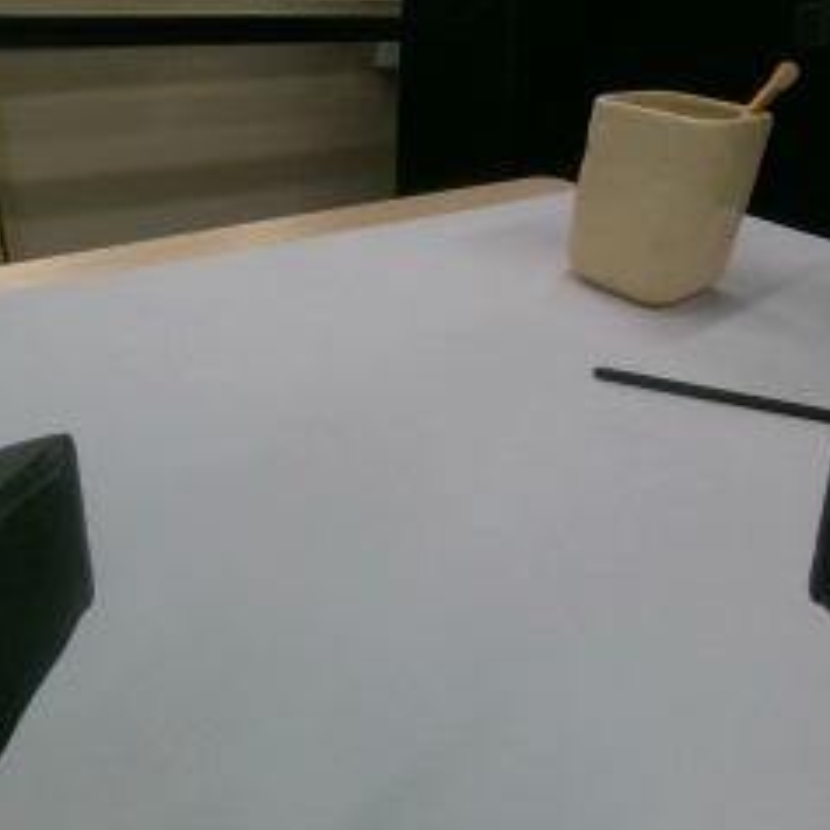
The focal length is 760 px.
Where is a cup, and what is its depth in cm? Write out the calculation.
Position in the image: (656, 201)
Opposite edges: (580, 179), (741, 215)
Size in pixels = √((741 - 580)² + (215 - 179)²) = 165 px
Physical size ≈ 9.6 cm
Depth = focal length × physical size / size in pixels = 760 × 9.6 / 165 = 44.2 cm
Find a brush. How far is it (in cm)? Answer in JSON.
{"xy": [754, 400], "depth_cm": 36.6}
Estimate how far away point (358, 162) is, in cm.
189.2
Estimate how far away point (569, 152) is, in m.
1.274
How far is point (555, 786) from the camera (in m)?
0.193
